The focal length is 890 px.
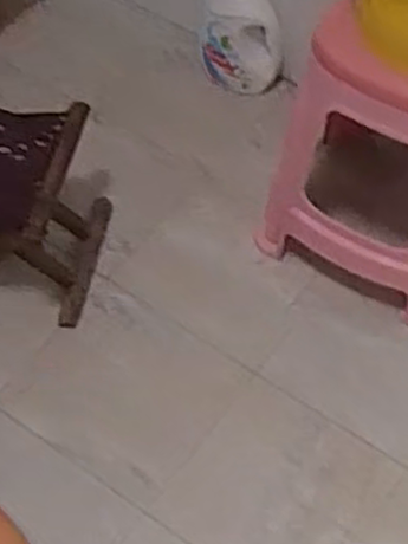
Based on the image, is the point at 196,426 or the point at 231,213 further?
the point at 231,213

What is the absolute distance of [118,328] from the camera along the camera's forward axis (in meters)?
1.47

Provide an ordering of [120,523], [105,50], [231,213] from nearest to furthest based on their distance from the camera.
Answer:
[120,523], [231,213], [105,50]

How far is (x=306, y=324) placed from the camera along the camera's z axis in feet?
4.77

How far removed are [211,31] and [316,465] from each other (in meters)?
0.80

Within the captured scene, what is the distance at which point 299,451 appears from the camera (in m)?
1.35

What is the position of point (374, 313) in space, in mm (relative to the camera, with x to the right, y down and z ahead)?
(280, 69, 1449)

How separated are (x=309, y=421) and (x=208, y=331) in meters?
0.23

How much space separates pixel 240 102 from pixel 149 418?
0.65 metres

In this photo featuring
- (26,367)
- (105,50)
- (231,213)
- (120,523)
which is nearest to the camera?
(120,523)

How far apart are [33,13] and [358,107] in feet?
2.52

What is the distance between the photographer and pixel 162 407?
1402mm

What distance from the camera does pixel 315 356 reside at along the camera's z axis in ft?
4.68

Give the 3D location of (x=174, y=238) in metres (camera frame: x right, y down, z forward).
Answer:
(-0.051, -0.058, 1.560)

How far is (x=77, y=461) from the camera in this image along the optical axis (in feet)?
4.46

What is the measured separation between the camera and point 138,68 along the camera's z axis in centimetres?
175.2

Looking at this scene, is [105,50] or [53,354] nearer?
[53,354]

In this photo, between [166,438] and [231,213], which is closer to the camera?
[166,438]

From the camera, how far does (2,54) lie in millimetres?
1694

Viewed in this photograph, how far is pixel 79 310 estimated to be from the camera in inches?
57.42

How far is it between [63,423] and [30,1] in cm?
83.5

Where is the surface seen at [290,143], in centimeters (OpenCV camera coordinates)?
(16.1, -23.7, 166.6)

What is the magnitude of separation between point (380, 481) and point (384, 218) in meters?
0.44
